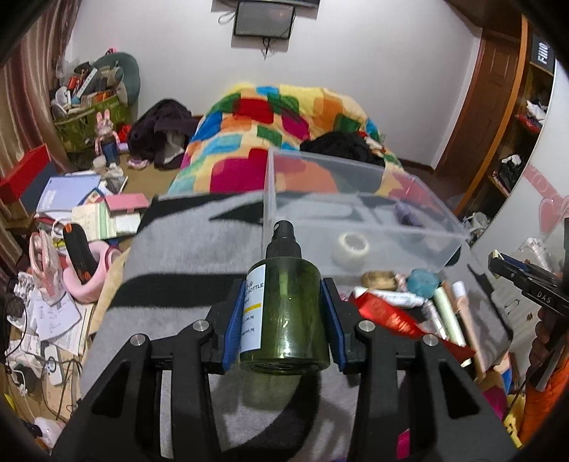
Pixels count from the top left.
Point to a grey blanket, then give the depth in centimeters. (184, 256), 21.1 cm
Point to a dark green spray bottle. (287, 312)
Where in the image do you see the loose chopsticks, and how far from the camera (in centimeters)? can't see any loose chopsticks
